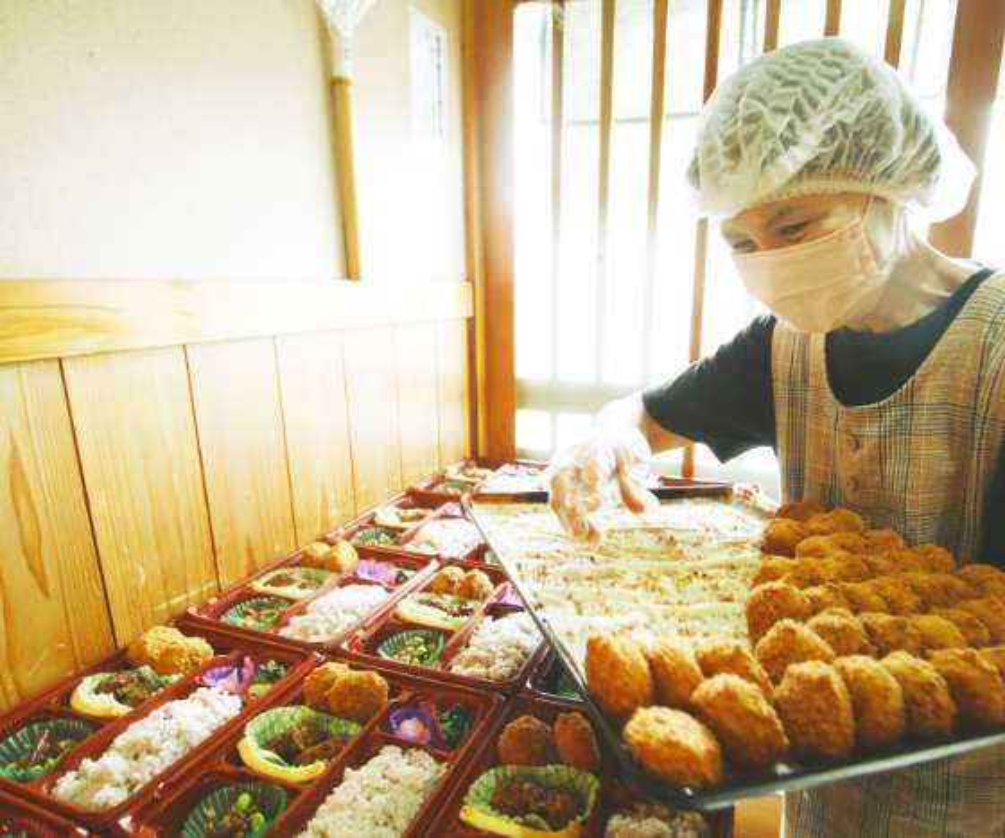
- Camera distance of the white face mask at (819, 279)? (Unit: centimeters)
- That's 59.1 cm.
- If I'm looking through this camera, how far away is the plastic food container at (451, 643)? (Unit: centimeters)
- About 64.8 cm.
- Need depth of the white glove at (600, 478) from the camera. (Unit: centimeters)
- Its depth is about 67.0 cm.
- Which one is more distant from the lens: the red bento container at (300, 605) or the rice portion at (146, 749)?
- The red bento container, I'd say.
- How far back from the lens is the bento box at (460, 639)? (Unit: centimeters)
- Approximately 65.6 cm.
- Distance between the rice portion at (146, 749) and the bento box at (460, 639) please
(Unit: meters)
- Looks like 0.261 m.
